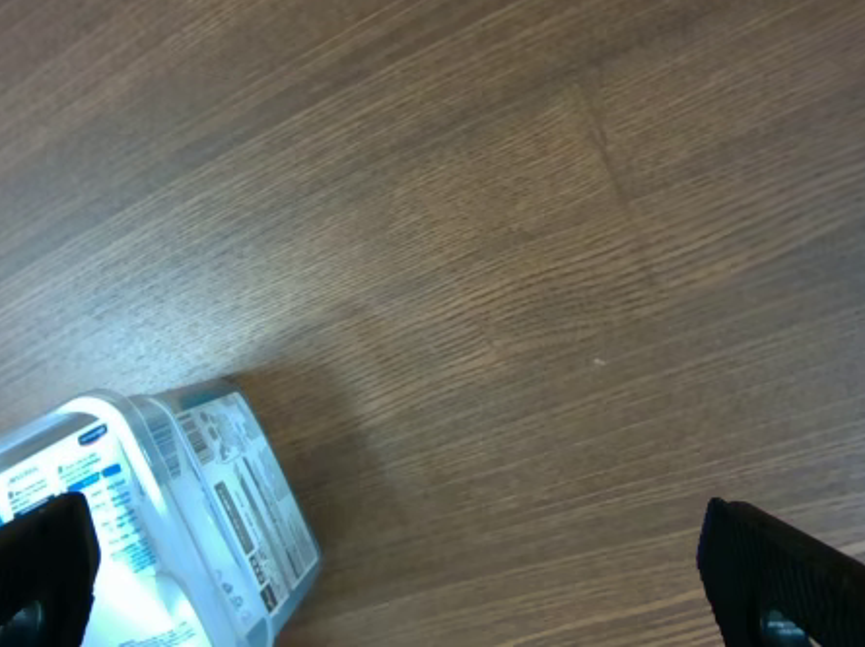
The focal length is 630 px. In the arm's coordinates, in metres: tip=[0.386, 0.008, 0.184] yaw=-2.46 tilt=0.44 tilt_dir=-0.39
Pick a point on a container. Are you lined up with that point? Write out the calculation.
Container: at (210, 552)
Where the gripper would land: (512, 356)
Error right in the picture ≈ -0.107 m
Error up in the picture ≈ -0.069 m
Picture right, in the arm's axes = (cos(yaw), sin(yaw)) = (cos(-2.46), sin(-2.46)) = (-0.777, -0.630)
Picture up, in the arm's axes = (-sin(yaw), cos(yaw)) = (0.630, -0.777)
Move = error right * picture right + error up * picture up = -0.107 * (-0.777, -0.630) + (-0.069) * (0.630, -0.777) = (0.040, 0.121) m
Goal = tip + move = (0.386, 0.008) + (0.040, 0.121) = (0.426, 0.129) m
Distance to move = sqrt(0.040^2 + 0.121^2) = 0.127 m
Lined up (within 0.02 m)? 0.127 >= 0.02, so no
